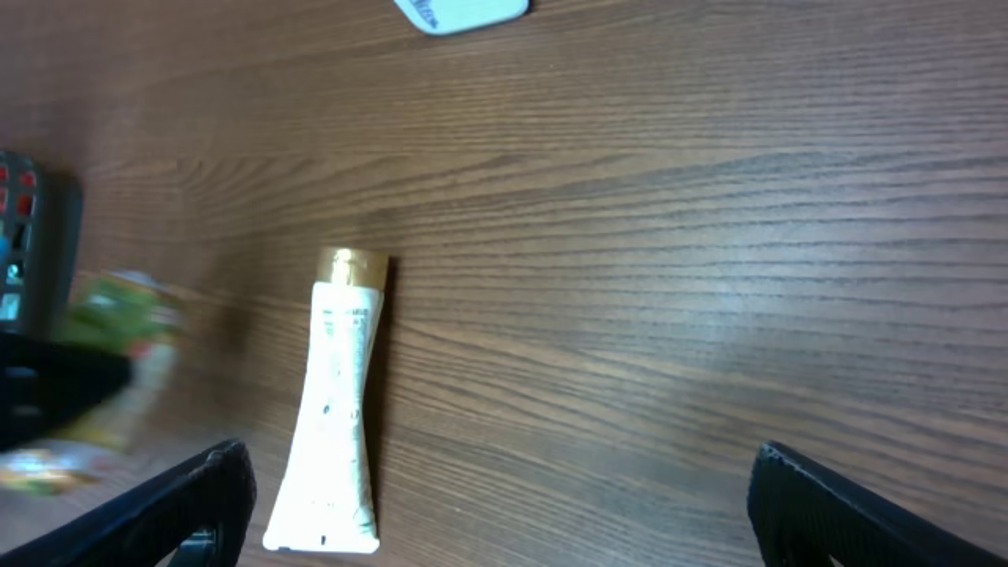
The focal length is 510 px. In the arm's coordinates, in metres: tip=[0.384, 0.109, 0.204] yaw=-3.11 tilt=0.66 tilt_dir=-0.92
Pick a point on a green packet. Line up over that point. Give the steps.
Green packet: pixel (123, 315)
Where the gripper would land: (656, 377)
Offset right in the picture ≈ -0.321 m
Offset up in the picture ≈ 0.032 m
Picture right, in the arm's axes = (cos(yaw), sin(yaw)) = (cos(-3.11), sin(-3.11)) = (-1.000, -0.032)
Picture up, in the arm's axes = (-sin(yaw), cos(yaw)) = (0.032, -1.000)
Move = offset right · picture right + offset up · picture up = -0.321 · (-1.000, -0.032) + 0.032 · (0.032, -1.000) = (0.322, -0.022) m
Goal = tip + move = (0.384, 0.109) + (0.322, -0.022) = (0.706, 0.087) m
Length of the move = √(0.322² + (-0.022)²) = 0.323 m
Lined up before the move (within 0.02 m)? 0.323 ≥ 0.02, so no
